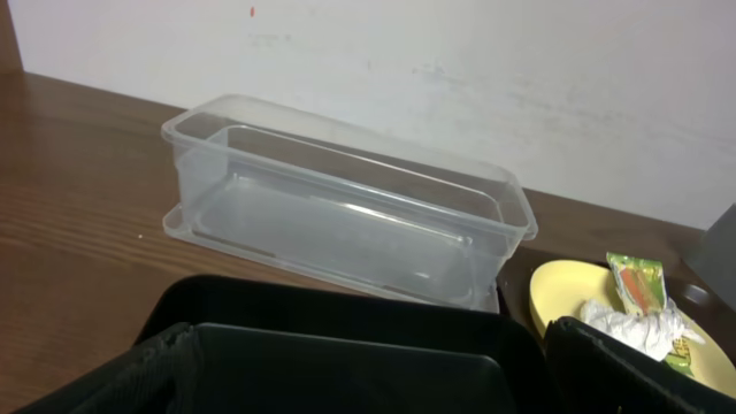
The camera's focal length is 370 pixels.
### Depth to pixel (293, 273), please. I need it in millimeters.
It's roughly 344 mm from the lens.

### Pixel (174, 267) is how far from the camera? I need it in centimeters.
It's about 32.0 cm away.

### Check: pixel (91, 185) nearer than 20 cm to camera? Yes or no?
No.

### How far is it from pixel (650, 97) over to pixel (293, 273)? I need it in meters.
About 0.568 m apart.

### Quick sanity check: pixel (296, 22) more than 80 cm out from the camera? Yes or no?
No.

